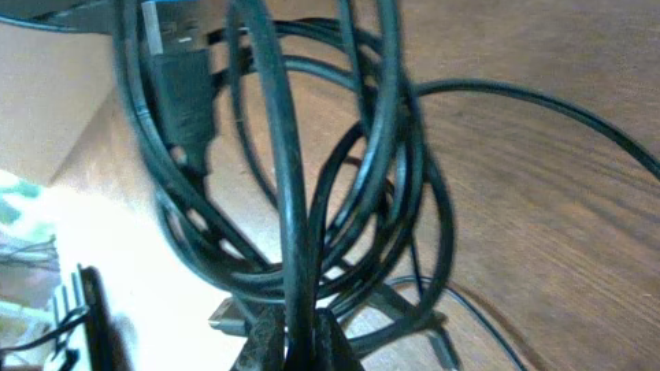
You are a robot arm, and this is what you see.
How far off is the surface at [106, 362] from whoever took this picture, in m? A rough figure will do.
0.41
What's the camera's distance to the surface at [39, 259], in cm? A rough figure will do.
229
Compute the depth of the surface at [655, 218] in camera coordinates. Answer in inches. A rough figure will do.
8
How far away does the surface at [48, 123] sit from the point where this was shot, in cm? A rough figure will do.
74
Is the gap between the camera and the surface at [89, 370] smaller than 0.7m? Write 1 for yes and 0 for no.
1
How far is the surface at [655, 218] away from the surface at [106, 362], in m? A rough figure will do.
0.43
